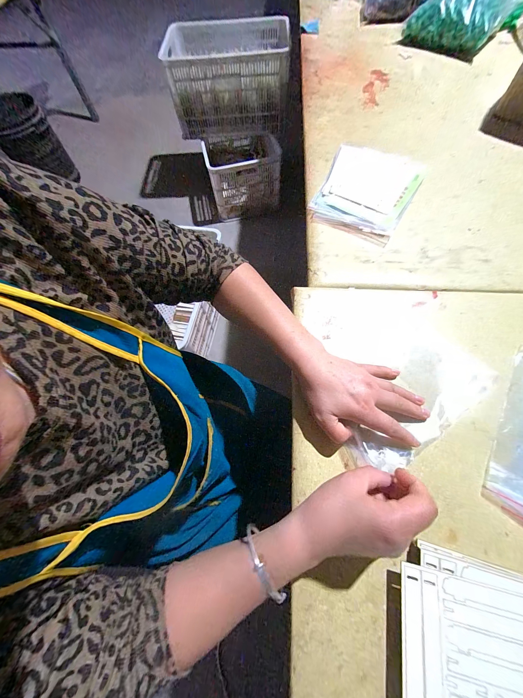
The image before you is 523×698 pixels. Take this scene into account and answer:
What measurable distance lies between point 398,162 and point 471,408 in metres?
0.544

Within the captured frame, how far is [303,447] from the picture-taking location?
1.066ft

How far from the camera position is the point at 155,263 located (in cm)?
26.7

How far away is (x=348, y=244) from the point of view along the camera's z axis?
1.533 feet

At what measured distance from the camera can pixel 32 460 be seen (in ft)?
0.542

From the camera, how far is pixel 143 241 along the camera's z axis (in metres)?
0.252

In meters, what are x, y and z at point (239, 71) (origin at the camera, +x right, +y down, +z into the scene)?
(-0.102, -1.271, 1.109)

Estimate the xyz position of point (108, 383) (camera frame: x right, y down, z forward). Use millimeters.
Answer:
(-146, 33, 230)

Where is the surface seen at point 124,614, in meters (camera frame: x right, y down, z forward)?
(-0.131, 0.253, 0.231)

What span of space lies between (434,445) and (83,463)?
0.397 meters

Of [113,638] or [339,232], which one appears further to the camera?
[339,232]

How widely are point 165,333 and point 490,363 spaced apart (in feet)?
1.561

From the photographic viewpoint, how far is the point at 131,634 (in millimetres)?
222

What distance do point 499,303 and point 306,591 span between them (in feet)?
1.662

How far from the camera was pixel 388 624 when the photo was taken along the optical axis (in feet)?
0.831

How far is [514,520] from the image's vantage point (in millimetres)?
286

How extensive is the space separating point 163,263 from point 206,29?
171.0 cm

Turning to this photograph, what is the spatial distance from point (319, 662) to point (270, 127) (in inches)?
73.68

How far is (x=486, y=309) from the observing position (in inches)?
15.73

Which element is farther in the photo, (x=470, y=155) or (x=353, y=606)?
(x=470, y=155)

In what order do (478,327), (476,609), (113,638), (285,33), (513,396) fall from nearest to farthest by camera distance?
(113,638)
(476,609)
(513,396)
(478,327)
(285,33)

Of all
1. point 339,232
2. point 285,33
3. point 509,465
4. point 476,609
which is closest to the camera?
point 476,609

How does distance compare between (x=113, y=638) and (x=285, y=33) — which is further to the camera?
(x=285, y=33)
